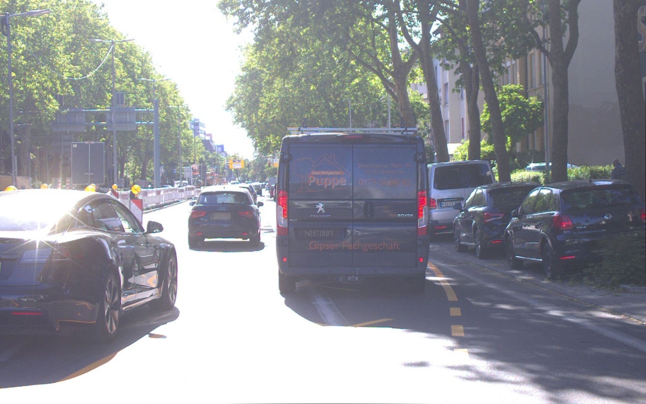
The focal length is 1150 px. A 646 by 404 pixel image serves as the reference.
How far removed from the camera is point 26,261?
9.56m

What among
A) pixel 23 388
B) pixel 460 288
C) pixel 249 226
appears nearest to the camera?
pixel 23 388

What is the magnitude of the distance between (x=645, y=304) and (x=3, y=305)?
797 centimetres

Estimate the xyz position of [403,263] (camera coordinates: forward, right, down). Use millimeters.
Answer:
(14724, 1053, 835)

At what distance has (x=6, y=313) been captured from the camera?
9.42m

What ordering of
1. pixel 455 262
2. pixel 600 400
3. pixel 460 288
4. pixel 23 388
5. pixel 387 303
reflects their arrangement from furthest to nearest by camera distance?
pixel 455 262 → pixel 460 288 → pixel 387 303 → pixel 23 388 → pixel 600 400

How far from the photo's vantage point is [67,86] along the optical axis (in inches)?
3069

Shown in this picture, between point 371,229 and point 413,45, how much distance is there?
4280cm

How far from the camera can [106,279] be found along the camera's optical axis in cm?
1033

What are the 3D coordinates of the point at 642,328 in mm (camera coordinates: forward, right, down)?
(12090, 3369, 1362)

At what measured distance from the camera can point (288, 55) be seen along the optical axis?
54.1 meters

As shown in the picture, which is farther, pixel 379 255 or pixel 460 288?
pixel 460 288

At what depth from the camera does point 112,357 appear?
10186 mm

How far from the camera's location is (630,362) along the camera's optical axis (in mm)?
9824

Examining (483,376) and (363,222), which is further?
(363,222)

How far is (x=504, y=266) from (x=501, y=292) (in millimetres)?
4506

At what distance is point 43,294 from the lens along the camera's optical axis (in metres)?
9.63

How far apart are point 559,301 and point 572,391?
261 inches

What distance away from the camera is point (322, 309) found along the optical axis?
13983 mm

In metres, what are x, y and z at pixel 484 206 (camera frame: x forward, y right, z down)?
(23.13, 3.28, 0.16)

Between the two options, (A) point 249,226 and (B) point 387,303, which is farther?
(A) point 249,226

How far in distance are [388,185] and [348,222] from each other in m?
0.69

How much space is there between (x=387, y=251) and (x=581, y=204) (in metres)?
3.74
